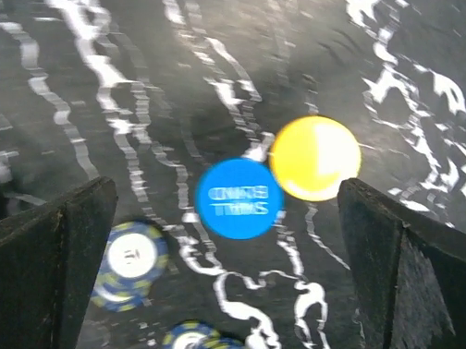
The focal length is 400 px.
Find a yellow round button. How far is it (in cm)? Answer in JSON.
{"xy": [314, 154], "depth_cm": 23.2}
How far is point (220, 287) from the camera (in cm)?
25.6
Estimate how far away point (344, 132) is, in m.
0.229
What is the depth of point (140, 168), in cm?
24.2
